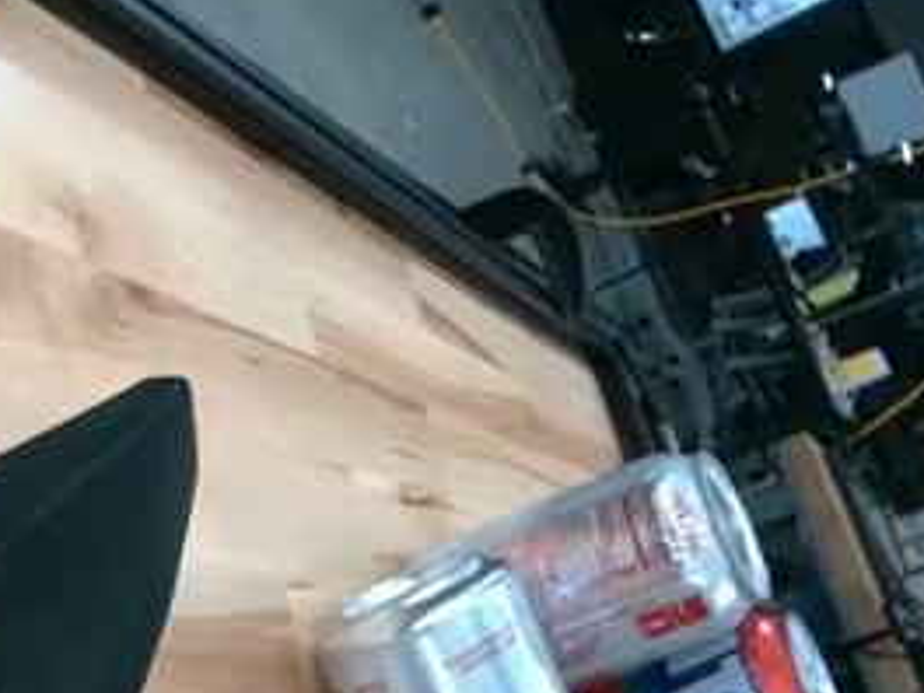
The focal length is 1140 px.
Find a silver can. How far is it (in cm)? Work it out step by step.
Location: (638, 558)
Edges: (564, 495), (637, 666)
Apparent size = √((637 − 564)² + (666 − 495)²) = 186 px
Actual size ≈ 6.1 cm
Depth = focal length × actual size / apparent size = 1140 × 6.1 / 186 = 37.4 cm
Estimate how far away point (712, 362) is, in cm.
354.3
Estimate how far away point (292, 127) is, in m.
0.471
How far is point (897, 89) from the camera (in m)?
3.435
